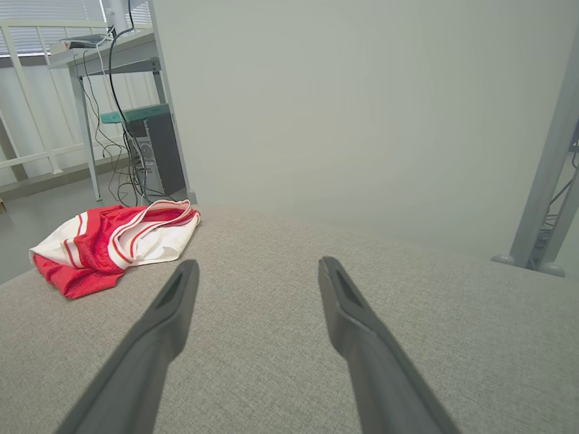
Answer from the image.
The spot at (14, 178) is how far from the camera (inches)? 61.1 in
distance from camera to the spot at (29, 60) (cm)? 142.3 cm
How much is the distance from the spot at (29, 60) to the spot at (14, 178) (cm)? 67.8 cm
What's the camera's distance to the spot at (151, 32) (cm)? 80.0 cm
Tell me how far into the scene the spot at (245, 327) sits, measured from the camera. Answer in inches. 10.2 in
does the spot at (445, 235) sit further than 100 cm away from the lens no
